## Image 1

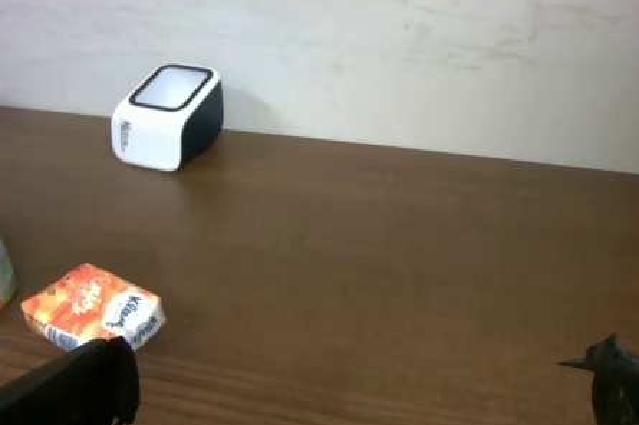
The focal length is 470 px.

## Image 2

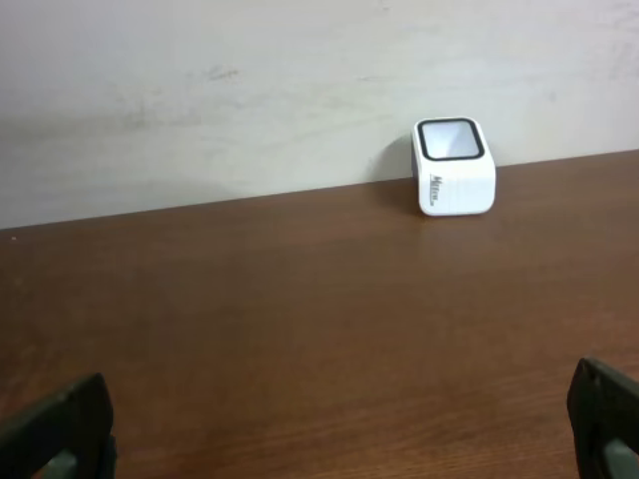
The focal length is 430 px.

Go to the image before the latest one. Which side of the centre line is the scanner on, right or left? left
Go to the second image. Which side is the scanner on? right
